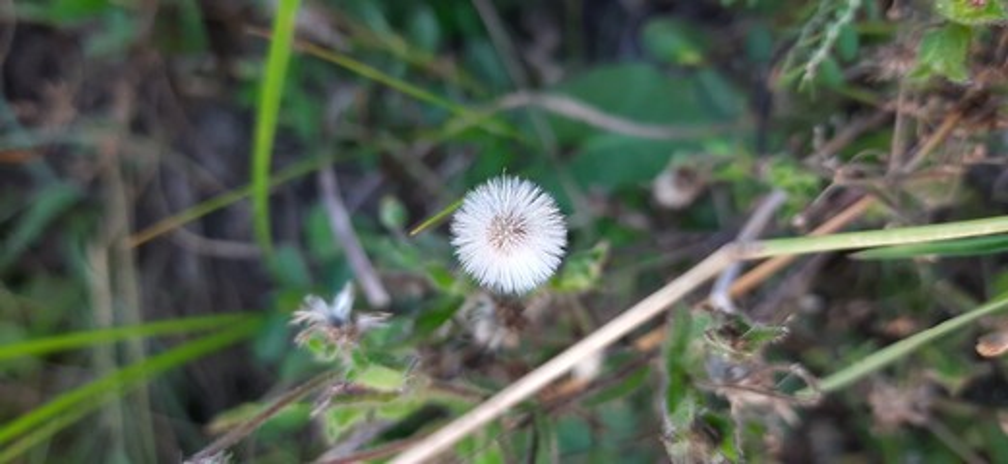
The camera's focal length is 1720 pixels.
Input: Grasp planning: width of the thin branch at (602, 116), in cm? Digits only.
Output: 0.4
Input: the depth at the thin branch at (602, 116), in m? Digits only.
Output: 0.384
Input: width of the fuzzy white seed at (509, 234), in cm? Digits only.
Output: 1.9
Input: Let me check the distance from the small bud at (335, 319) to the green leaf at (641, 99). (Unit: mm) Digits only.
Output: 108
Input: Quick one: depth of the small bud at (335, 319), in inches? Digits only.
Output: 12.2
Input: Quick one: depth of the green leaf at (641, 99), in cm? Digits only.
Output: 38.6
